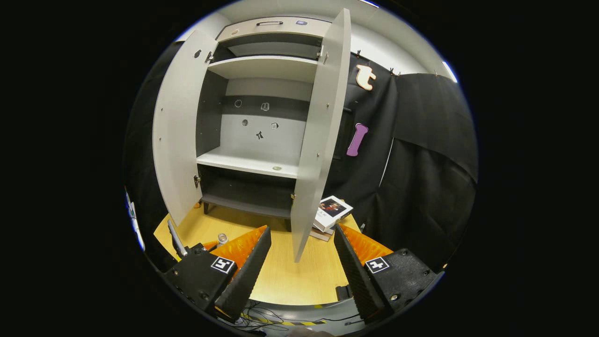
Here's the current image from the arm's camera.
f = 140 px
Q: If you stretched a string from the table located at x=290, y=276 straight to the spot at pixel x=387, y=215, how long would it be in mm? A rough figure will do. Leave out the unit.
A: 1014
Q: If you stretched a string from the spot at pixel x=384, y=227 straight to the spot at pixel x=283, y=114, how long would it be in mm? A rough figure will do. Leave out the unit.
A: 1243
Q: If you stretched a string from the spot at pixel x=268, y=215 straight to the spot at pixel x=220, y=160, how long would it be in mm? A rough figure will do. Leave out the unit.
A: 324
Q: If you stretched a string from the spot at pixel x=194, y=158 straight to the spot at pixel x=385, y=123, how long would it be in mm? A rough figure will do. Leave out the unit.
A: 1373
